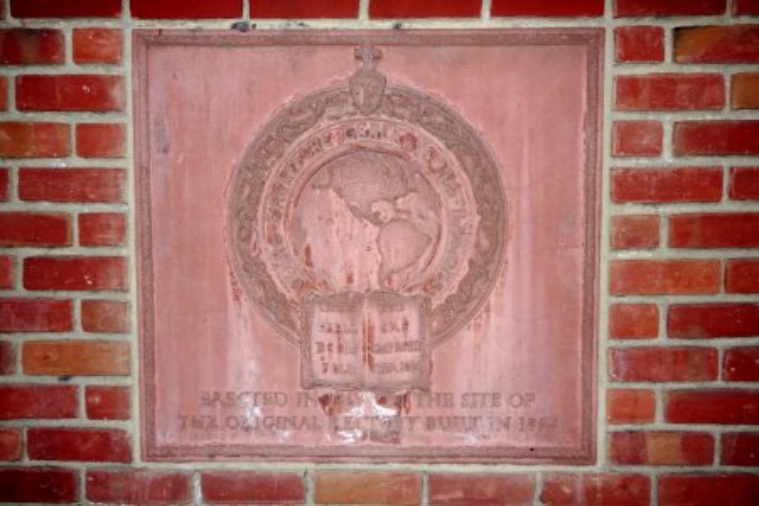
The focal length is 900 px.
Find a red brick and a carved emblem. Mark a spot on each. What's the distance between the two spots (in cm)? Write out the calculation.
Red brick: pixel (665, 277), depth: about 163.3 cm
Carved emblem: pixel (366, 228), depth: about 164.6 cm
Gap across the image: about 55.0 cm
Depth gap = 164.6 - 163.3 = 1.3 cm
Total distance = sqrt(gap across the image^2 + depth gap^2) = sqrt(55.0^2 + 1.3^2) = 55.0 cm
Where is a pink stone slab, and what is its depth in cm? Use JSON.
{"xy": [370, 245], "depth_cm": 164.9}
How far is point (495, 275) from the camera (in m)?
1.653
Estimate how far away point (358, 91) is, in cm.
162.9
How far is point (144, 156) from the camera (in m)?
1.640
